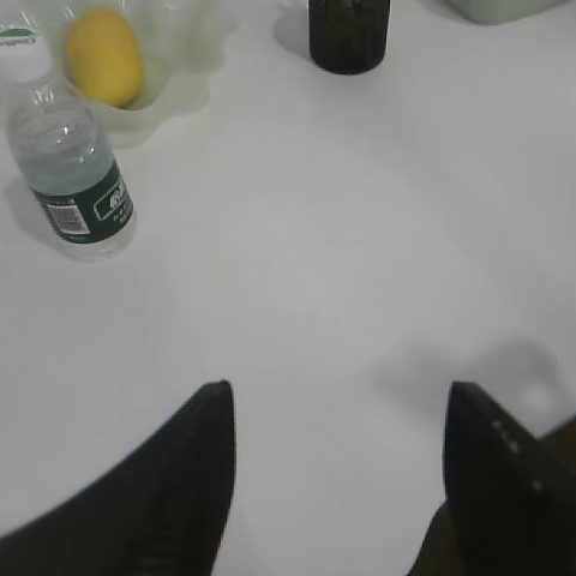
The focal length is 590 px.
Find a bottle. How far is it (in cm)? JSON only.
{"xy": [57, 138], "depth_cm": 36.9}
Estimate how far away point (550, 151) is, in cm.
52.8
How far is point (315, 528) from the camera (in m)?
0.346
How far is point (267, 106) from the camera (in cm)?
56.0
